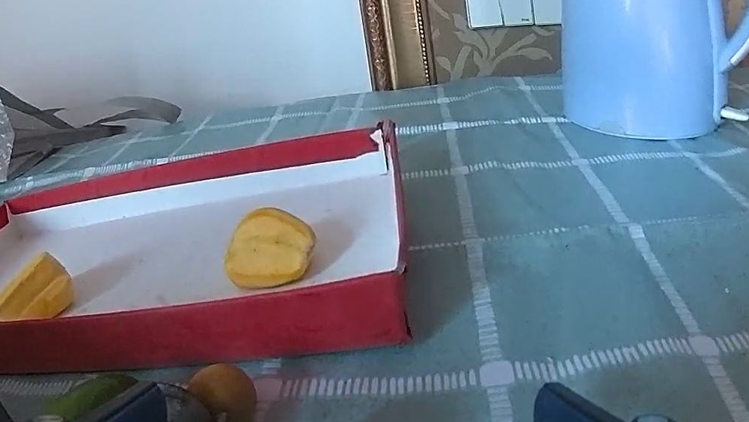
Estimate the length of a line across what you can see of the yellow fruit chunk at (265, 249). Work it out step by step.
True size ≈ 4.1 cm
Edges: (232, 237), (307, 266)
Size in pixels = √((307 - 232)² + (266 - 237)²) = 80 px
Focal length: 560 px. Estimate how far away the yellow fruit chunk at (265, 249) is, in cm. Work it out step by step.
Distance = focal length × true size / size in pixels = 560 × 4.1 / 80 = 28.7 cm
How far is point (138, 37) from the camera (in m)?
0.78
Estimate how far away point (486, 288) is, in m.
0.26
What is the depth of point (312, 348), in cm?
22.3
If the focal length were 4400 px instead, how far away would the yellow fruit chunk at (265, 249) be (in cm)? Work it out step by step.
Distance = focal length × true size / size in pixels = 4400 × 4.1 / 80 = 225.5 cm
